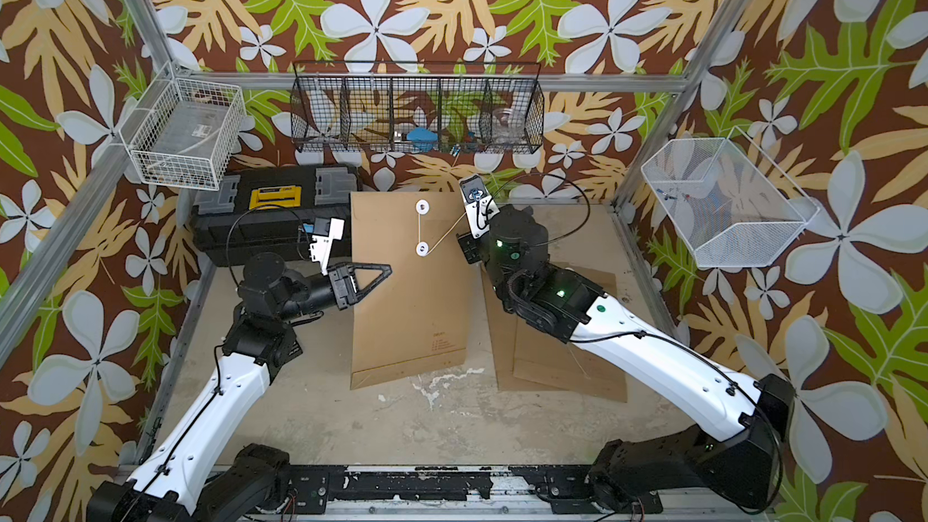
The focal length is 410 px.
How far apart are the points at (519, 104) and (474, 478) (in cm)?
81.7
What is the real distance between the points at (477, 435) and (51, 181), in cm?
87.0
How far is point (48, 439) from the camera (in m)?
0.617
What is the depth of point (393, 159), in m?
1.162
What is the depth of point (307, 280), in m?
0.627
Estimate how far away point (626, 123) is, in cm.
106.1
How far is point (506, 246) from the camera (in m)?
0.503
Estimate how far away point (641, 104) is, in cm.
102.0
